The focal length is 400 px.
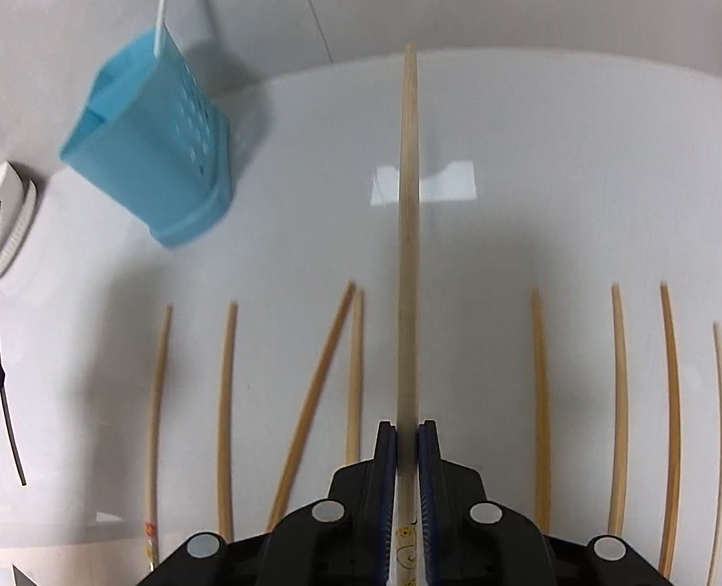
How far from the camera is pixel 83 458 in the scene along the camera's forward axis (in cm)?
23.8

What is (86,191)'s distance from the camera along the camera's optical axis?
38.7cm

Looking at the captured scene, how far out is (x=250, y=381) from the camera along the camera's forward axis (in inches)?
8.81

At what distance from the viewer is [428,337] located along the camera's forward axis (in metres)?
0.207

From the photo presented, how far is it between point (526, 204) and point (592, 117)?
0.360 feet

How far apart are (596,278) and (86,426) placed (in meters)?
0.373

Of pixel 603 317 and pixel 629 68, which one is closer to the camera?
pixel 603 317

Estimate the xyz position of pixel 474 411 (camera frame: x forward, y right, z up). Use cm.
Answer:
(18.5, 5.6, -5.8)

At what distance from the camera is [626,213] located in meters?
0.206

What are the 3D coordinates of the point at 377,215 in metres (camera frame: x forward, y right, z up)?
(0.249, 0.010, 0.049)

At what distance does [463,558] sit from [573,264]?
18.5cm

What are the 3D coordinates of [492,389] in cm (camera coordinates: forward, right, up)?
(18.7, 6.5, -4.7)

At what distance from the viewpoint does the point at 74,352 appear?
0.284 m

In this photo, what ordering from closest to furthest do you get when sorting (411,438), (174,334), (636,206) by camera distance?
(411,438) < (636,206) < (174,334)

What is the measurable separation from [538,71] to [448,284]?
22.0 centimetres

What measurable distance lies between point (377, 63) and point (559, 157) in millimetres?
191

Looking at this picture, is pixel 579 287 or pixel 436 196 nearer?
pixel 579 287

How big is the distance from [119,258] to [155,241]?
47 mm

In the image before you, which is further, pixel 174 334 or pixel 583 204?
pixel 174 334

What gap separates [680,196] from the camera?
0.660 ft

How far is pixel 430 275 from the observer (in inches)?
8.72

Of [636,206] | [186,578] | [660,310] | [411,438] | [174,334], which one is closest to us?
[186,578]

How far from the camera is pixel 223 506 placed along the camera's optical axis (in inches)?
7.71
